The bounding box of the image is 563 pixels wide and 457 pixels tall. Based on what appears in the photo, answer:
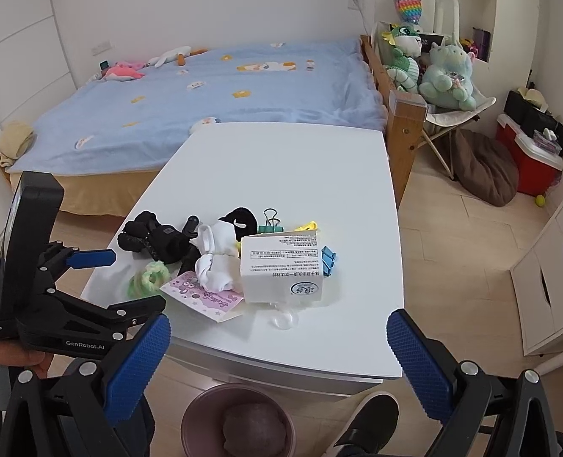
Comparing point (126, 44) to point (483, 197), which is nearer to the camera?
point (483, 197)

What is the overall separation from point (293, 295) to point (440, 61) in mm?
1248

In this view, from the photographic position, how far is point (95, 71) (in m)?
1.46

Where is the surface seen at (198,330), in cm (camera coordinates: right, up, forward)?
(-7.4, -9.0, 21.1)

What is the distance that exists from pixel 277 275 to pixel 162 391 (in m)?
0.65

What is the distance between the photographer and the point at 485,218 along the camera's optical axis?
0.89 m

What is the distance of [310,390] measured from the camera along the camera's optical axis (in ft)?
1.09

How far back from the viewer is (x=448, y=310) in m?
0.66

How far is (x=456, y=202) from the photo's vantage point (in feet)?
3.13

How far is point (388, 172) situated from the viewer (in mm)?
336

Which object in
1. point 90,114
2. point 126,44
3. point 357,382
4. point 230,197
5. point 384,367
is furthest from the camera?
point 126,44

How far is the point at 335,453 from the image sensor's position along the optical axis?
0.39 metres

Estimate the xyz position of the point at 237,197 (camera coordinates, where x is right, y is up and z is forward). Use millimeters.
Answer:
(-54, 39, 320)

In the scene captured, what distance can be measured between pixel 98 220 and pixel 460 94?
169.8 centimetres

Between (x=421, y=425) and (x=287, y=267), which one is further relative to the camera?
(x=421, y=425)

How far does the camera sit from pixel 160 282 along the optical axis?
222 millimetres

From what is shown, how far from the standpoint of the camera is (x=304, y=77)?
87.4cm

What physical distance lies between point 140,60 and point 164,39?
0.931 feet

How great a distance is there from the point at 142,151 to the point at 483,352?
1.15 meters

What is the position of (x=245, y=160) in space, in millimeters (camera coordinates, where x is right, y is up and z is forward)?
(-52, 101, 372)

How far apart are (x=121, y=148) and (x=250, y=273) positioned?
645mm

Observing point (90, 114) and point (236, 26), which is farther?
point (236, 26)

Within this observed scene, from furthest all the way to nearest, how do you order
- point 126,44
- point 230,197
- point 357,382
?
point 126,44
point 230,197
point 357,382
